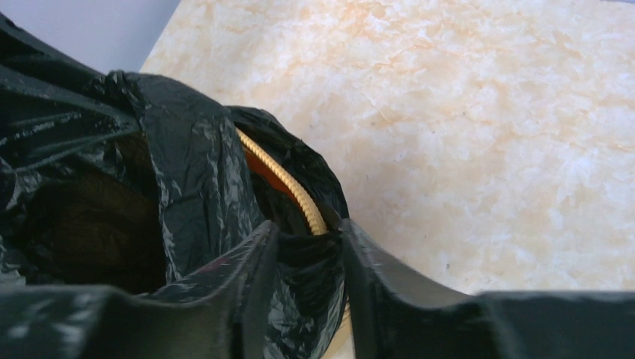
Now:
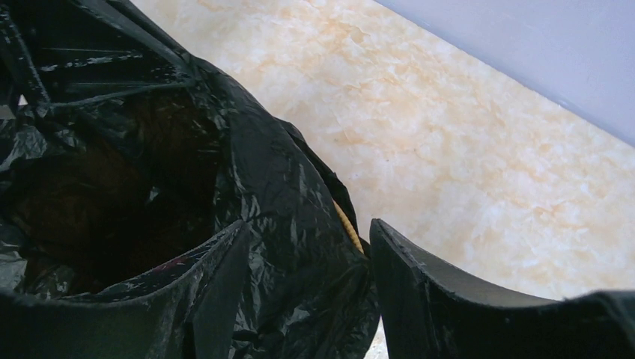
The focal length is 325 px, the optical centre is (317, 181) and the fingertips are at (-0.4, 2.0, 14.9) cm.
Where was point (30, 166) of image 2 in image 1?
[33, 197]
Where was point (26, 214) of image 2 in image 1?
[50, 242]
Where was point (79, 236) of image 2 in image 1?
[110, 259]
